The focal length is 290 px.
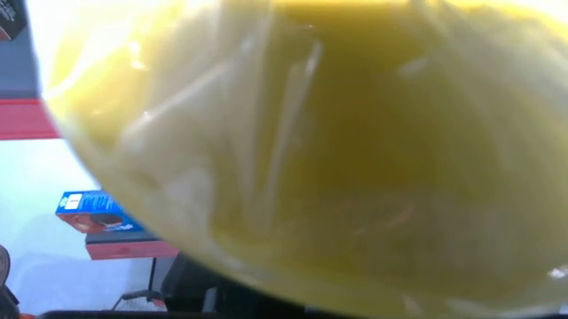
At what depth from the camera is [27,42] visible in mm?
300
